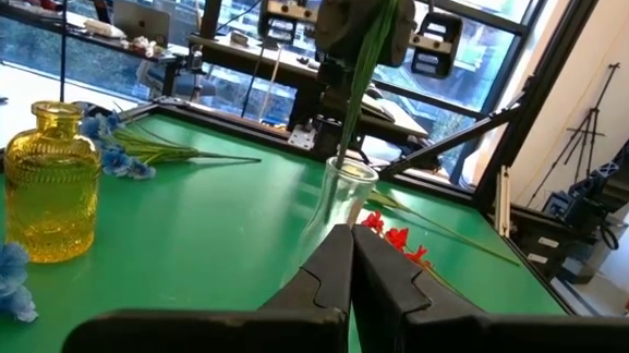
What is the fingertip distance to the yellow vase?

approximately 283 mm

